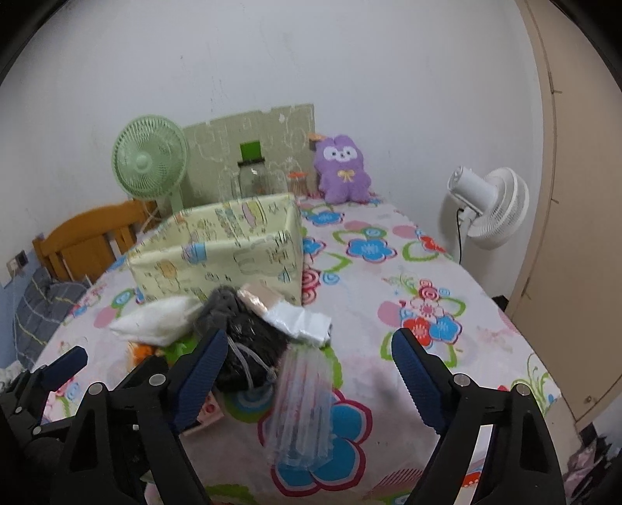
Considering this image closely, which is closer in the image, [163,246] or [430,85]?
[163,246]

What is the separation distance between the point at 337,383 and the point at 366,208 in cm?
44.3

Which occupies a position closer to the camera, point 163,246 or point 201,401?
point 201,401

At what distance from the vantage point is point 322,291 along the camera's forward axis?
0.291m

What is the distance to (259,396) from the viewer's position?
0.176 metres

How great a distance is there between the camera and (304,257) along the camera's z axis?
0.368 m

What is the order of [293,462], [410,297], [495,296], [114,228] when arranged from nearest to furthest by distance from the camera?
[293,462], [410,297], [114,228], [495,296]

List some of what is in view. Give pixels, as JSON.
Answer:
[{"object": "clear plastic pack", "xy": [304, 408]}]

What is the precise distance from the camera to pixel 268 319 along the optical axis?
206 mm

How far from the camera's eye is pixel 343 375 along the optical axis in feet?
0.619

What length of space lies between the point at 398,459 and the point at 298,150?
0.721 metres

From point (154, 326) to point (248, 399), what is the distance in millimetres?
100

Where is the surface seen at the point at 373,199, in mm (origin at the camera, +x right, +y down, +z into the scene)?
(173, -180, 607)

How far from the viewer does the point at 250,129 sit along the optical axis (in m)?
0.605

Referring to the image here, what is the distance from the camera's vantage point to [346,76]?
0.536 meters

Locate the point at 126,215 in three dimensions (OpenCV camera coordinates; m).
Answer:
(-0.641, -0.177, 0.646)

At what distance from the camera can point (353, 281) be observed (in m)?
0.303

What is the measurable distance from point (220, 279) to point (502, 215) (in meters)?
0.700
